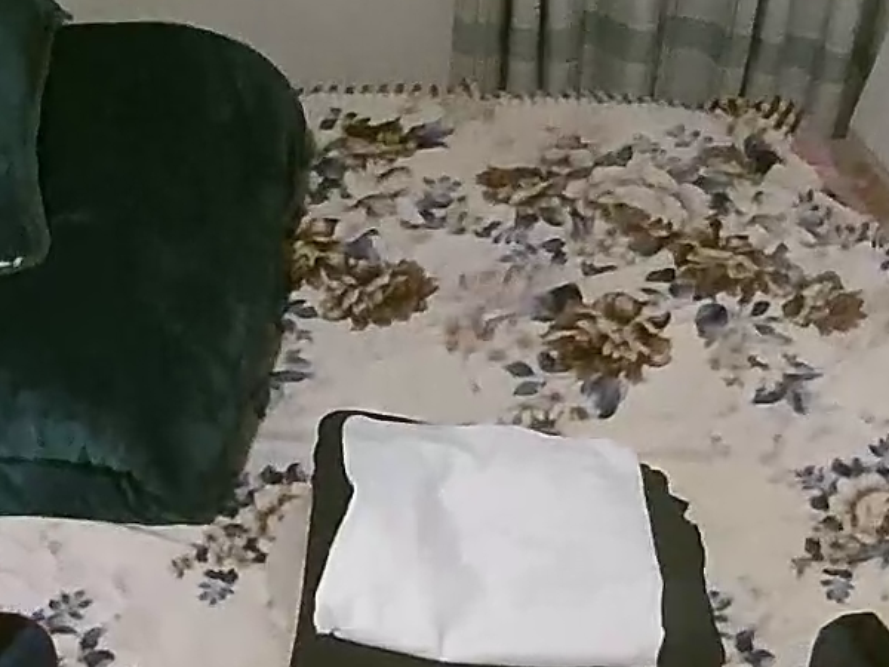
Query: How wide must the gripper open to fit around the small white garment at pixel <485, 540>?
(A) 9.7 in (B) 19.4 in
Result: A
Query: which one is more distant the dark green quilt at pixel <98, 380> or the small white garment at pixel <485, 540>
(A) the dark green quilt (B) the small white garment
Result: A
